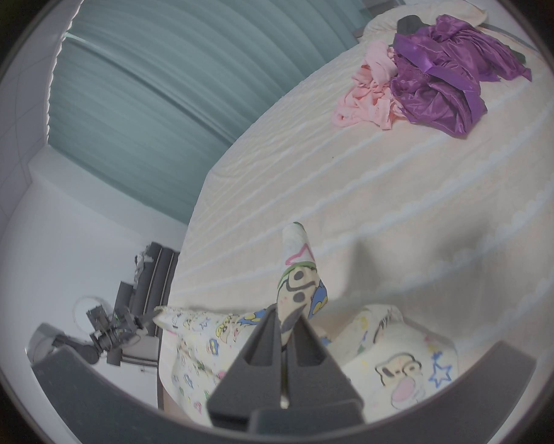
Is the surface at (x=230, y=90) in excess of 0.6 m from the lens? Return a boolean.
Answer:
True
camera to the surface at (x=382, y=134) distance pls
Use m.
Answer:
0.217 m or so.
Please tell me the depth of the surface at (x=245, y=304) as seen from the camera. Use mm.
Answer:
268 mm.
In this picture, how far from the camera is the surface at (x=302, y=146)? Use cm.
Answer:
Its depth is about 37.7 cm.
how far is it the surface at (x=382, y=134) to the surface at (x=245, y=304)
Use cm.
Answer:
Roughly 39.1 cm in a straight line.
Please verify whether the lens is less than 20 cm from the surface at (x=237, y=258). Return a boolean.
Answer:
False
